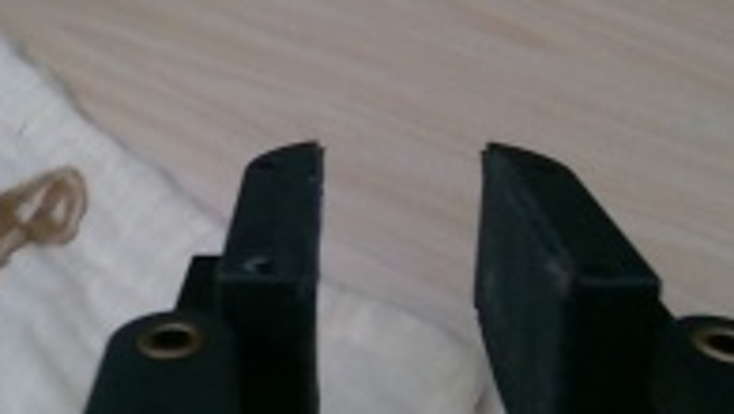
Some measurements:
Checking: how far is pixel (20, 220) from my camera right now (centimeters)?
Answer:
Roughly 21.8 cm.
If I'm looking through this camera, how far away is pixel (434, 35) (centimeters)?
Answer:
Roughly 24.8 cm.
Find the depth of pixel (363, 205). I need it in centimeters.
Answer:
Roughly 21.3 cm.
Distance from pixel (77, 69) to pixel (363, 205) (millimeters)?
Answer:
Roughly 108 mm.
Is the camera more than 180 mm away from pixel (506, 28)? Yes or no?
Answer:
Yes.
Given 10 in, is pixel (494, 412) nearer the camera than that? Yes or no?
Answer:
Yes.
